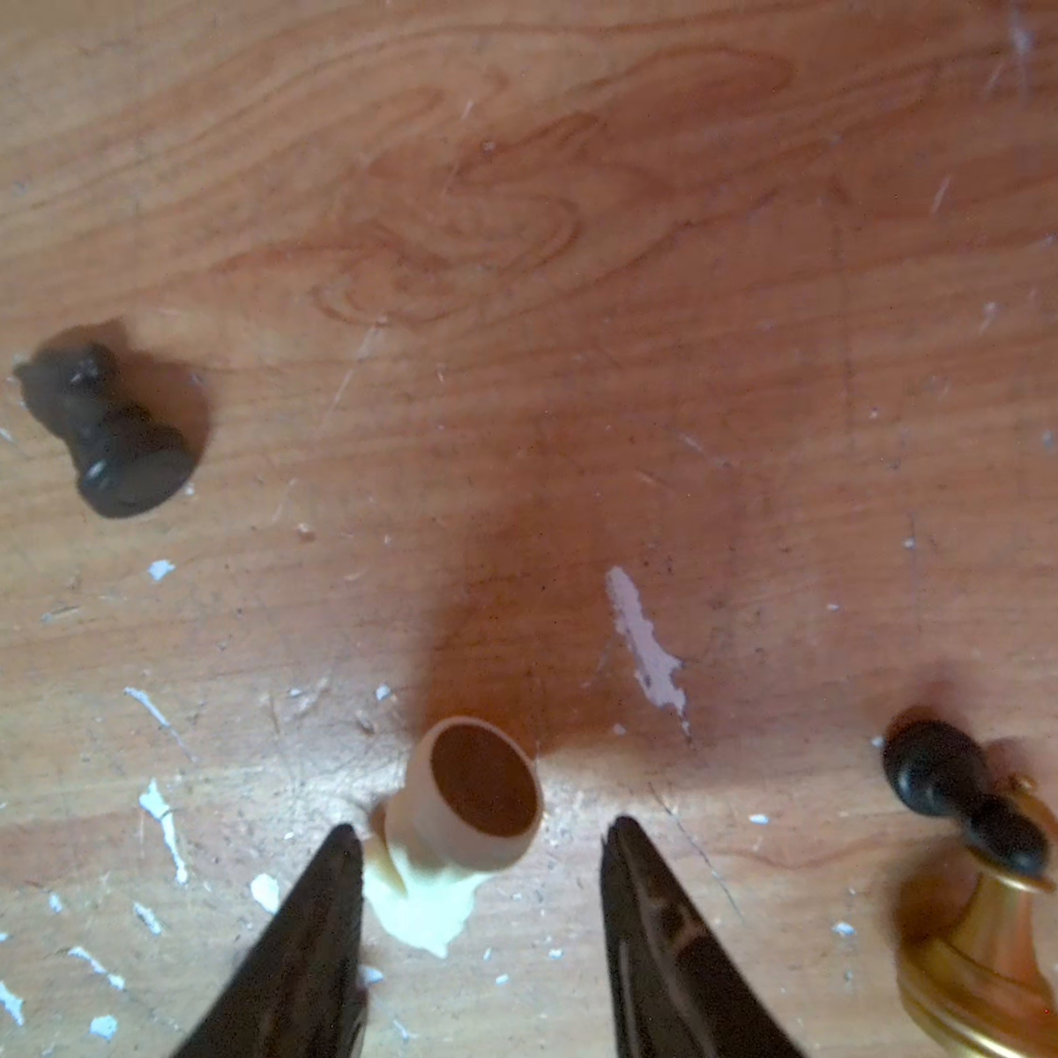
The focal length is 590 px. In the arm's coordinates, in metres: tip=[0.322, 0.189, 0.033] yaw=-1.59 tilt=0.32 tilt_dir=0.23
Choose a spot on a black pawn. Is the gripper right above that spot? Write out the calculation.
Black pawn: at (944, 778)
Spot straight below the gripper: (491, 855)
Gap right in the picture: about 0.077 m
Gap up in the picture: about 0.008 m
Picture right, in the arm's axes = (cos(yaw), sin(yaw)) = (cos(-1.59), sin(-1.59)) = (-0.019, -1.000)
Picture up, in the arm's axes = (-sin(yaw), cos(yaw)) = (1.000, -0.019)
Move = gap right * picture right + gap up * picture up = 0.077 * (-0.019, -1.000) + 0.008 * (1.000, -0.019) = (0.007, -0.077) m
Goal = tip + move = (0.322, 0.189) + (0.007, -0.077) = (0.329, 0.112) m
Length of the move = sqrt(0.007^2 + (-0.077)^2) = 0.077 m
Lined up (within 0.02 m)? 0.077 >= 0.02, so no
